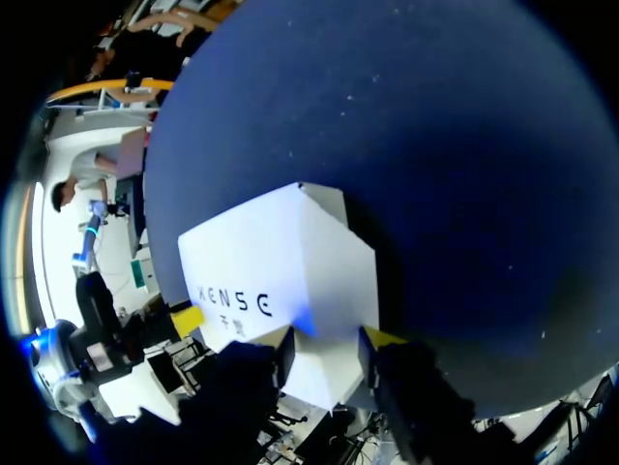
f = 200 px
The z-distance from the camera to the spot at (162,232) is 368 mm.
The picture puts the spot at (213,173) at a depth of 202 mm.
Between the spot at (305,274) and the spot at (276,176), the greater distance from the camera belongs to the spot at (276,176).
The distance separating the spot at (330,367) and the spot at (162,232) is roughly 476 mm.
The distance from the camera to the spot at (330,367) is 111 mm.
